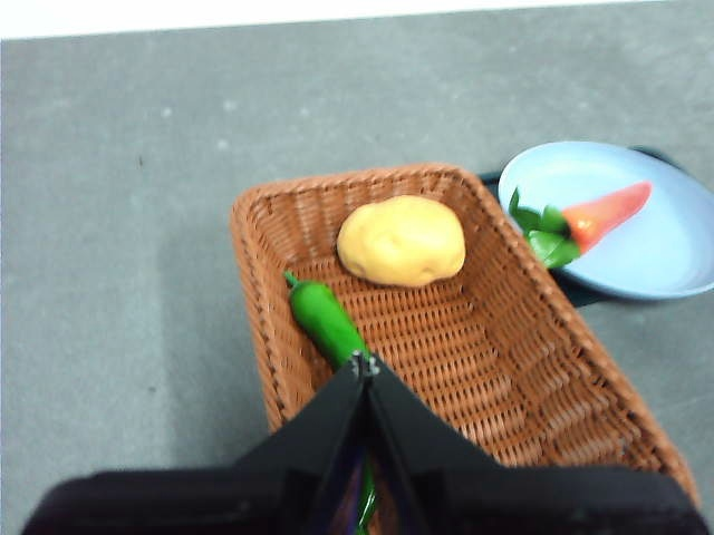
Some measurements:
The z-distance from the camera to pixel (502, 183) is 47 centimetres.
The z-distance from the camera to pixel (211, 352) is 35 centimetres.
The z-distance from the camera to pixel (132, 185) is 46 centimetres.
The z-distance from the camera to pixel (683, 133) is 59 centimetres.
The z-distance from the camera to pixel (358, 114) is 57 centimetres.
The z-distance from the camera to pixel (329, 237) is 40 centimetres.
